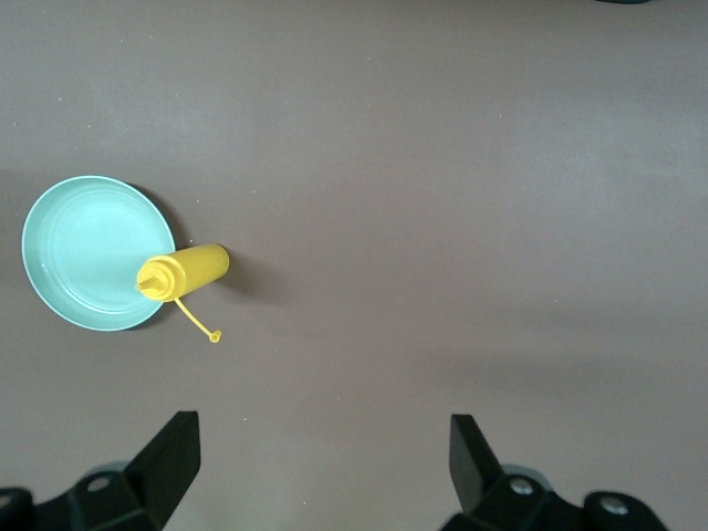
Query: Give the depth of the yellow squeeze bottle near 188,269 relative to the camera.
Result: Approx. 41.8 centimeters.
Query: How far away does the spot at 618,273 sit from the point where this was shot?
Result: Approx. 53.7 centimeters.
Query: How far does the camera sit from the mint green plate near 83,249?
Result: Approx. 55.5 centimeters.
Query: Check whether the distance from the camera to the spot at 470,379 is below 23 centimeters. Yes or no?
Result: No.
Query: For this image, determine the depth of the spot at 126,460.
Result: Approx. 61.1 centimeters.
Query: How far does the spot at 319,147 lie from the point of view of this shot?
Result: Approx. 52.6 centimeters.
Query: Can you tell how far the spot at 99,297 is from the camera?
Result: Approx. 56.5 centimeters.
